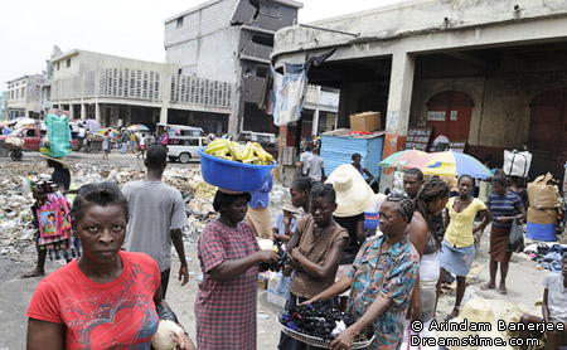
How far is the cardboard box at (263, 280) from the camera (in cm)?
508.6
